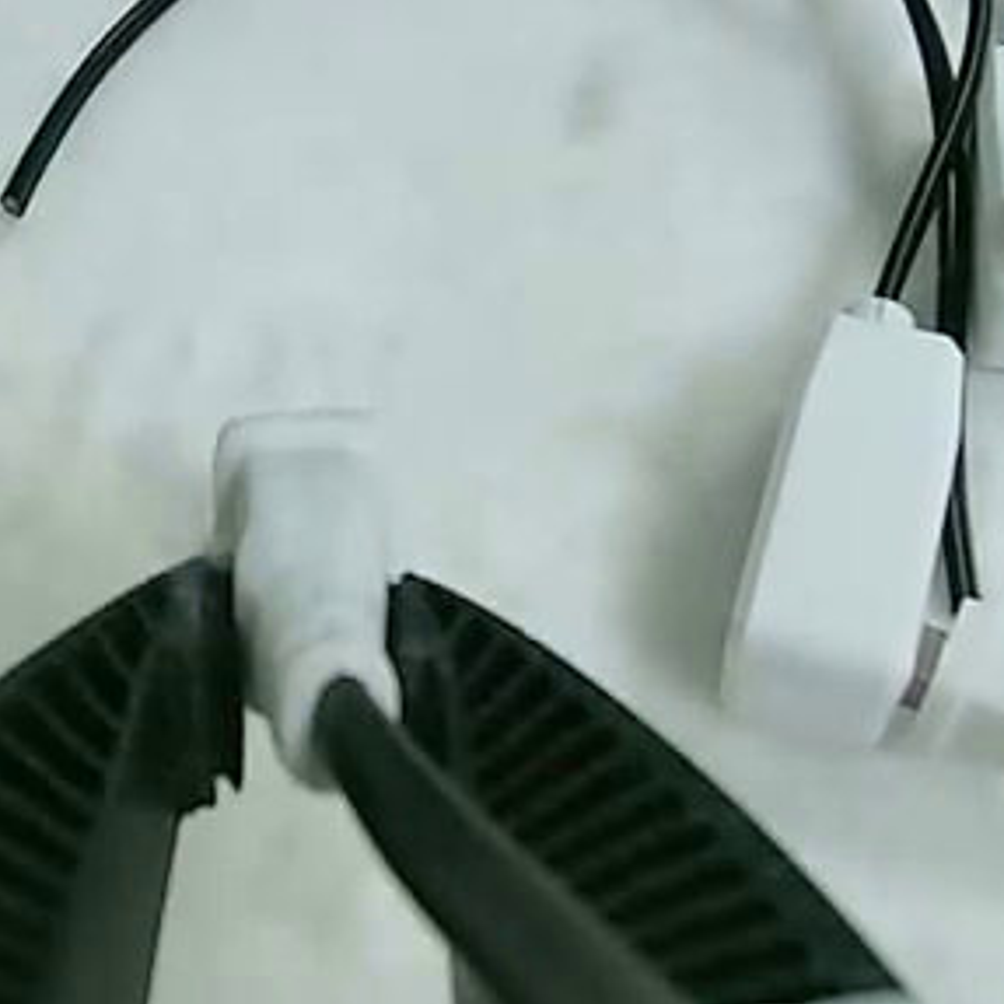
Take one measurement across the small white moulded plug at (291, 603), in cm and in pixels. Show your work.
Real size ≈ 1.3 cm
Opposite edges: (235, 612), (387, 588)
Apparent size = sqrt((387 - 235)^2 + (612 - 588)^2) = 154 px
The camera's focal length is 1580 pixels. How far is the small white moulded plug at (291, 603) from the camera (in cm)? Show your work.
Depth = focal length * real size / apparent size = 1580 * 1.3 / 154 = 13.3 cm
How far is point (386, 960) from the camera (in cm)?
20.5
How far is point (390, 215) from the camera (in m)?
0.262
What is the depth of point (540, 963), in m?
0.081
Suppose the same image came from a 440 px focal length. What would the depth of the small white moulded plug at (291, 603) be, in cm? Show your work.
Depth = focal length * real size / apparent size = 440 * 1.3 / 154 = 3.7 cm
